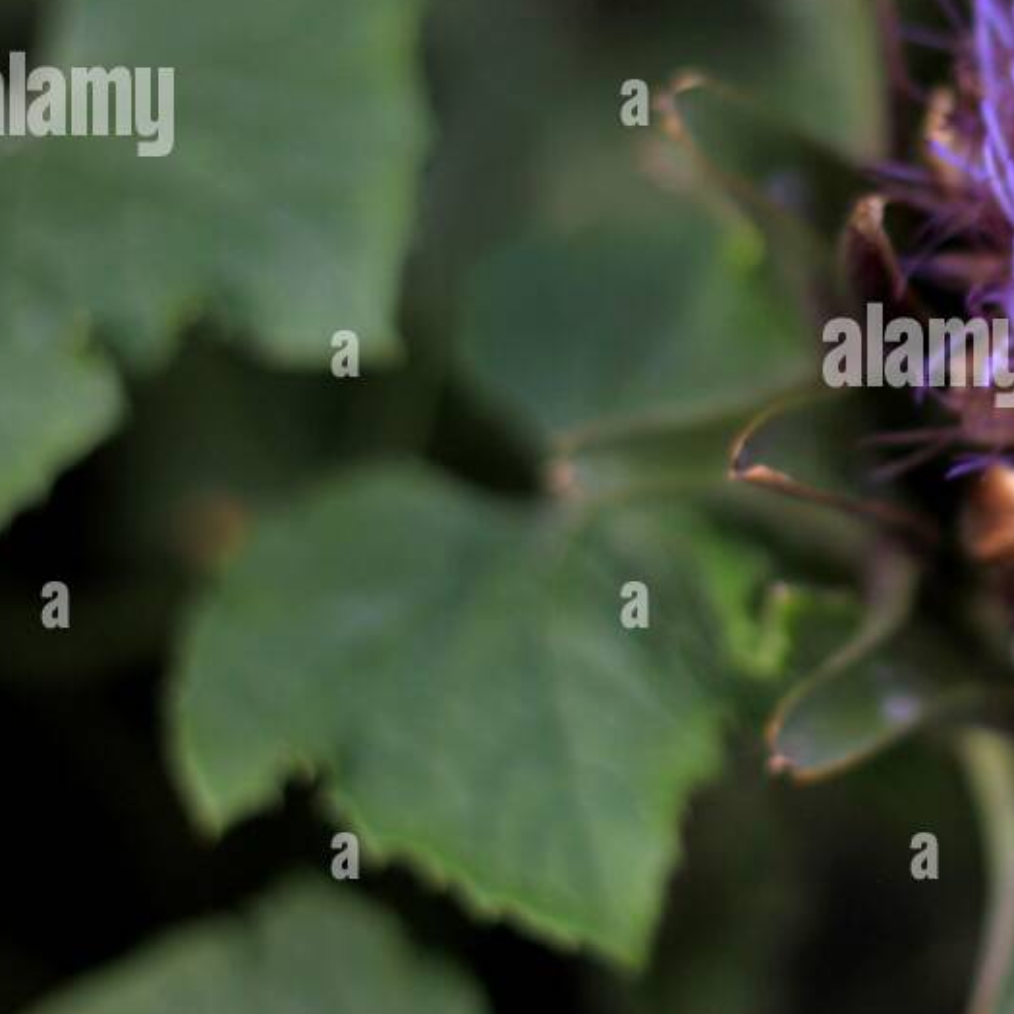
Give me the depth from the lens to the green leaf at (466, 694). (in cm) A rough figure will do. 37 cm.
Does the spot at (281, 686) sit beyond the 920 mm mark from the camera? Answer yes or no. No.
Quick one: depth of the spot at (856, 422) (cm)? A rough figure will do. 35 cm.
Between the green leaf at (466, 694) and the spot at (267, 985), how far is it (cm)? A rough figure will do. 5 cm.
